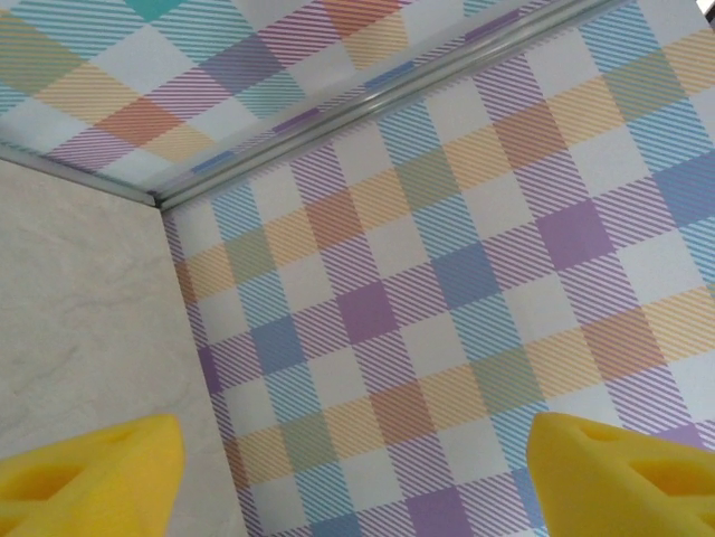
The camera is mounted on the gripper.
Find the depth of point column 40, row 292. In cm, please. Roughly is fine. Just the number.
52
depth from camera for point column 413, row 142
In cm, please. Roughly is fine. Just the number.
76
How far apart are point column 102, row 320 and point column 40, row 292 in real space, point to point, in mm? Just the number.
89
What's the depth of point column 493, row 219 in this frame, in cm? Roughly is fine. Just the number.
72
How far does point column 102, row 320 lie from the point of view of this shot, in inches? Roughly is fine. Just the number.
23
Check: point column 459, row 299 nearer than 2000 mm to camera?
Yep
